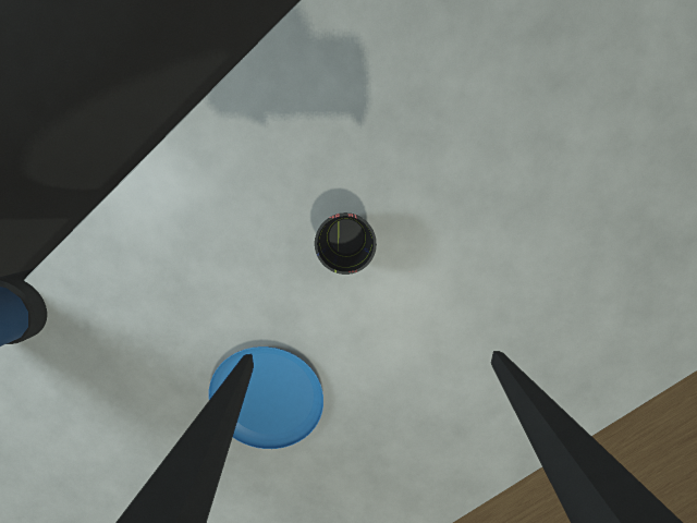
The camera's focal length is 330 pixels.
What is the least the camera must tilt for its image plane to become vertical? around 77 degrees
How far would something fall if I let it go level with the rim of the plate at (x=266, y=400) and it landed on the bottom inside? around 1cm
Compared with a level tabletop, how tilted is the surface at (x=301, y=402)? around 0 degrees
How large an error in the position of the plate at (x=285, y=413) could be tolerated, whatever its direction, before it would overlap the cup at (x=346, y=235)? around 14cm
